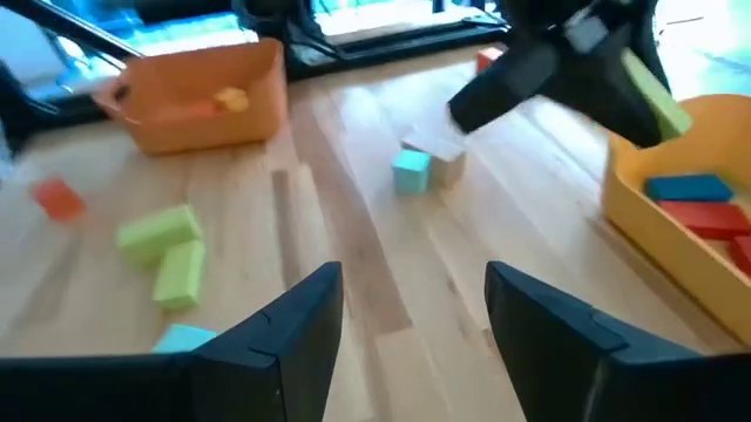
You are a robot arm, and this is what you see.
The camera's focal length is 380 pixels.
### Would the light green bar block at (181,270) go between two walls 2 centimetres apart? True or false?
False.

### Please report the distance between the lens and the red block at (716,220). [cm]
About 30.4 centimetres.

### is the teal block at (411,164) thinner than 6 centimetres across
True or false?
True.

### How far away does the light green bar block at (181,270) sit from the point where this was shot in cm?
About 31.3 centimetres.

### How much is the distance from the light green bar block at (181,270) to the teal block at (411,164) in cm?
About 22.1 centimetres.

